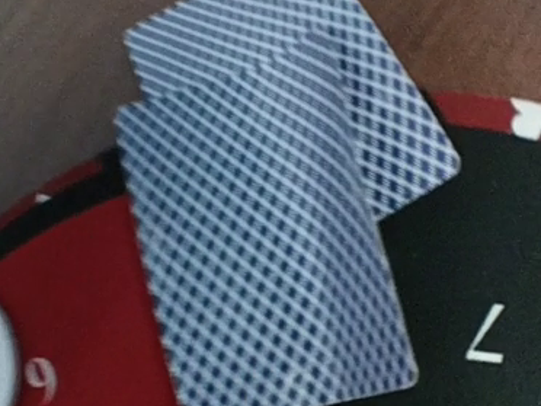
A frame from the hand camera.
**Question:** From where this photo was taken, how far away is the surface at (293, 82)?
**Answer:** About 116 mm.

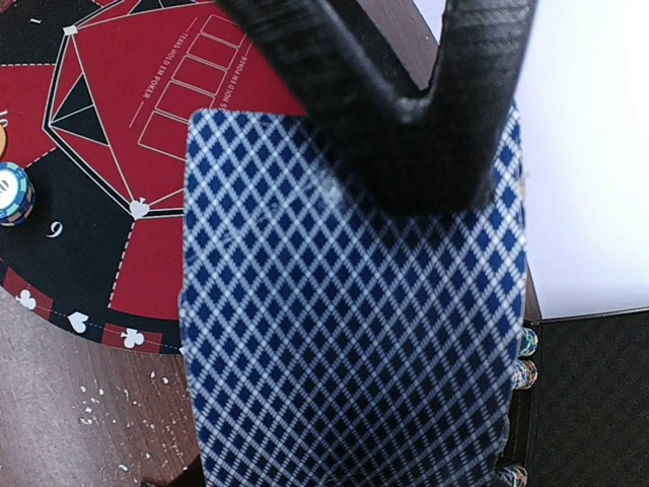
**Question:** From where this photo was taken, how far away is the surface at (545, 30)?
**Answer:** About 406 mm.

